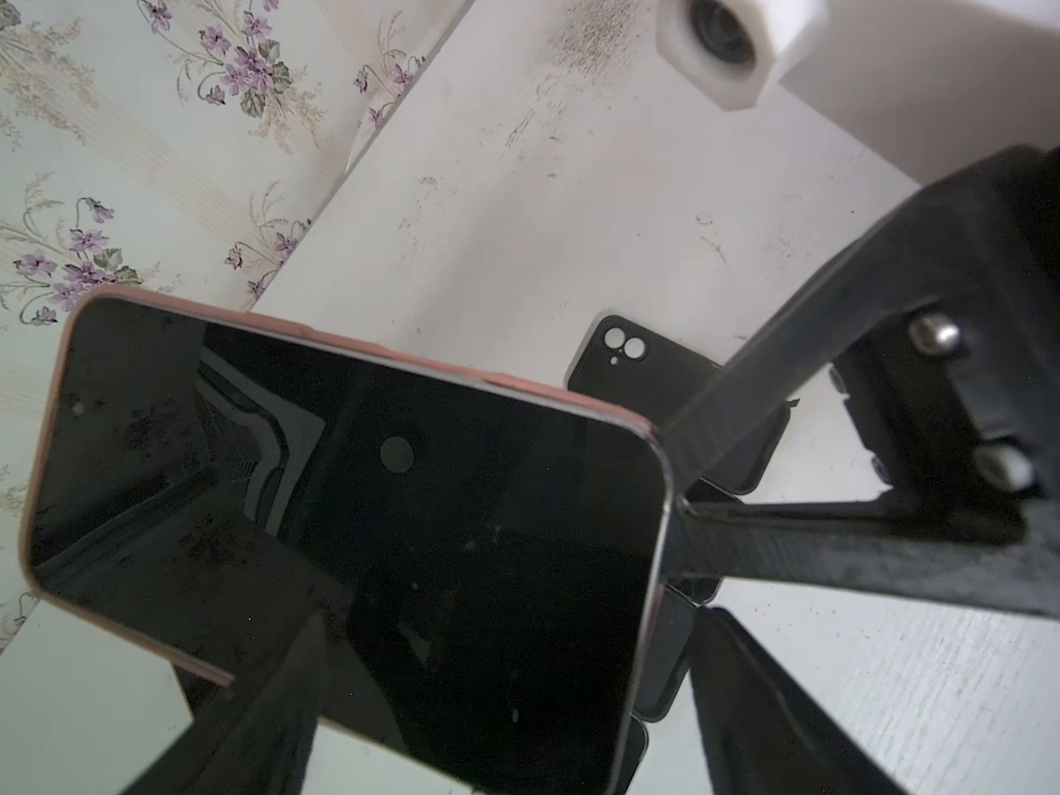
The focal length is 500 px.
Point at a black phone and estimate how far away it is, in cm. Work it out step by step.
Pixel: (276, 472)
Edge pixels: (35, 471), (649, 622)
Size in pixels = √((649 − 35)² + (622 − 471)²) = 632 px
Physical size ≈ 14.1 cm
Distance = focal length × physical size ÷ size in pixels = 500 × 14.1 ÷ 632 = 11.2 cm
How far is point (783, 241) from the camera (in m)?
0.40
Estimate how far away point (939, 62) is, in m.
0.10
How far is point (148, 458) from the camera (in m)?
0.12
